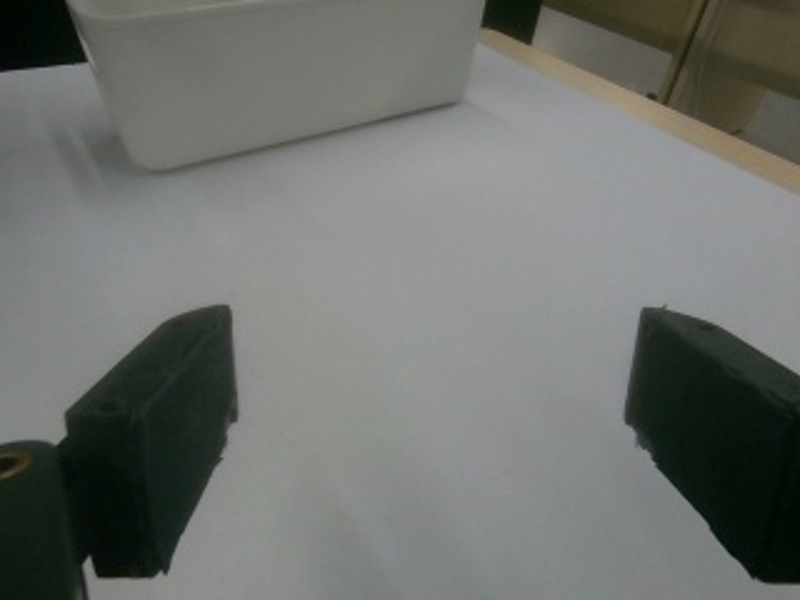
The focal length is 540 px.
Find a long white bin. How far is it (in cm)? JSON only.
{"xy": [228, 78], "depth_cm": 32.3}
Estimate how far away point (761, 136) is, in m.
1.586
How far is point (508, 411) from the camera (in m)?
0.221
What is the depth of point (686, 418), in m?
0.086
